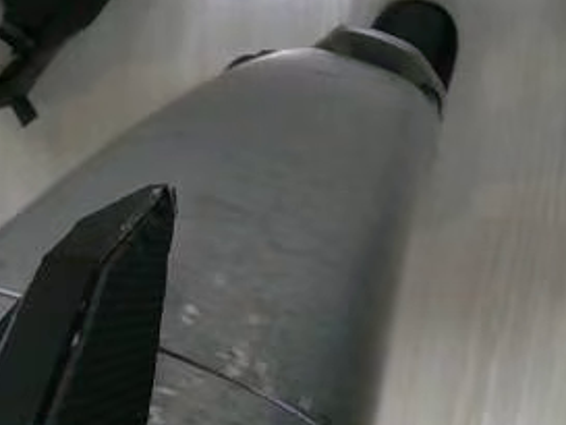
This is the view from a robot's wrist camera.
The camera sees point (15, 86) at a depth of 564 millimetres.
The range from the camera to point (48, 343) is 82 millimetres.
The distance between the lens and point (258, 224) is 143 millimetres.
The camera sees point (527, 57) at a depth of 576 millimetres.
